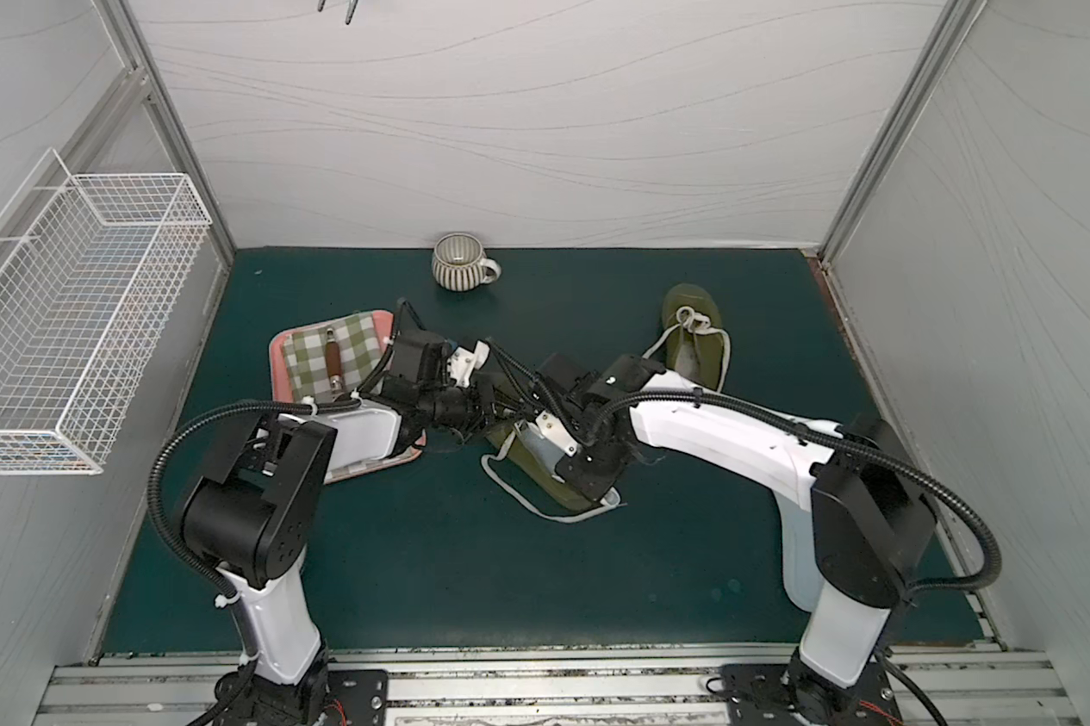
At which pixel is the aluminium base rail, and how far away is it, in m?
(439, 700), 0.765 m
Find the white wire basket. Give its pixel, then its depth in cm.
(99, 265), 77.5 cm
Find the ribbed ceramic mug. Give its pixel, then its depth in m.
(459, 262), 1.134 m
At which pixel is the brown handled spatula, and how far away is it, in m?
(332, 352), 1.062 m
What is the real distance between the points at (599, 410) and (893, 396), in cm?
74.7
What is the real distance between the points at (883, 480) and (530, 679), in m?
0.50
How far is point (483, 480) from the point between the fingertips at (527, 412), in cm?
12.5
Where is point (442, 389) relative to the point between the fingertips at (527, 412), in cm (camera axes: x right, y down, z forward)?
-11.6, -4.2, -6.8
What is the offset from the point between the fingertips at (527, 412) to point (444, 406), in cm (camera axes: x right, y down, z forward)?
-11.2, -2.1, -8.3
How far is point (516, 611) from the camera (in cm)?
83.1
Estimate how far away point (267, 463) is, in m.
0.56
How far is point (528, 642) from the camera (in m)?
0.80
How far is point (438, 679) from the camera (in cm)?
78.2
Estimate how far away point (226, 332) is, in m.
1.11
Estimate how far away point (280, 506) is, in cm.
49.6
